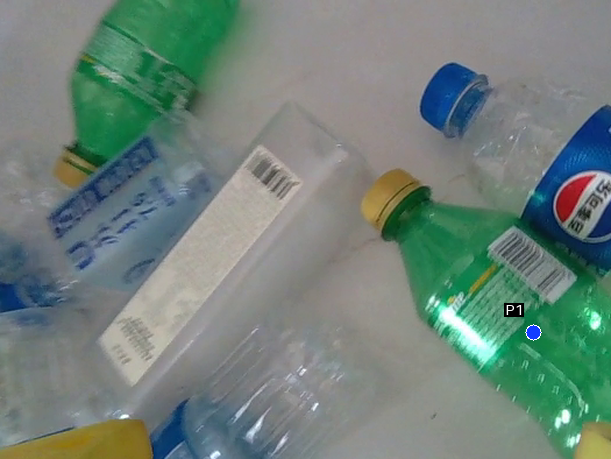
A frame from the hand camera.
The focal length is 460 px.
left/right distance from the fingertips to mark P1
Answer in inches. right by 2.4
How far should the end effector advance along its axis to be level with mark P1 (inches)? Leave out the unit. 2.7
